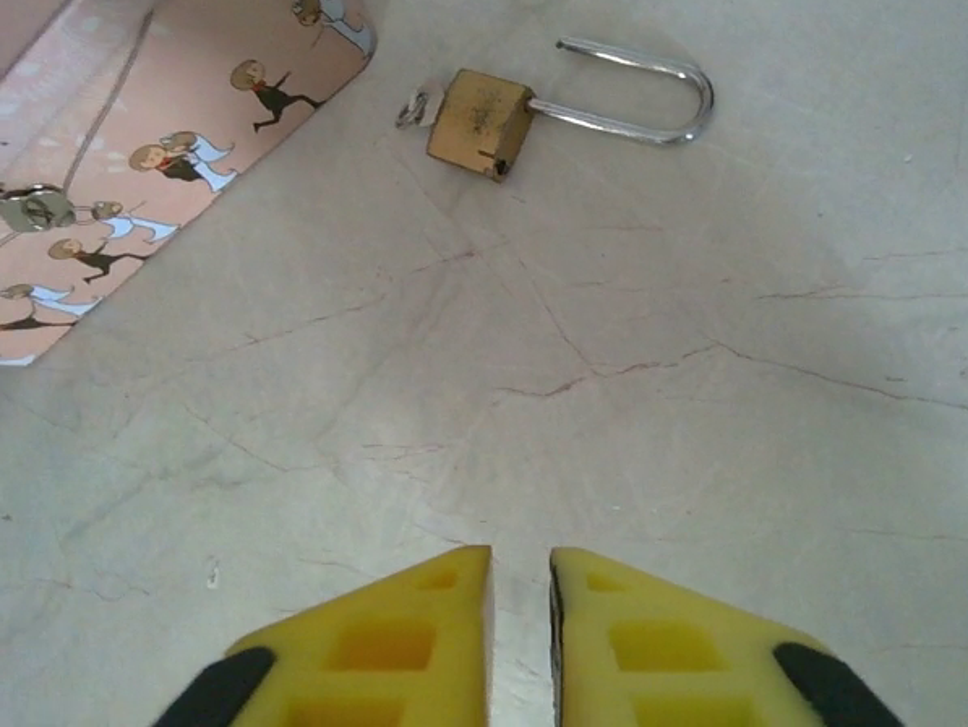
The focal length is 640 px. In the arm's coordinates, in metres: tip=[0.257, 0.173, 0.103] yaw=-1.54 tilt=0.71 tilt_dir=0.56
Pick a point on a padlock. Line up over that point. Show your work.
Padlock: at (480, 122)
Spot straight below the gripper: (654, 506)
Error right in the image ~ -0.043 m
Error up in the image ~ 0.114 m
Image right, in the arm's axes = (cos(yaw), sin(yaw)) = (cos(-1.54), sin(-1.54)) = (0.031, -1.000)
Image up, in the arm's axes = (-sin(yaw), cos(yaw)) = (1.000, 0.031)
Move = error right * image right + error up * image up = -0.043 * (0.031, -1.000) + 0.114 * (1.000, 0.031) = (0.113, 0.047) m
Goal = tip + move = (0.257, 0.173) + (0.113, 0.047) = (0.370, 0.220) m
Distance to move = sqrt(0.113**2 + 0.047**2) = 0.122 m
Lined up to begin with (within 0.02 m)? 0.122 >= 0.02, so no
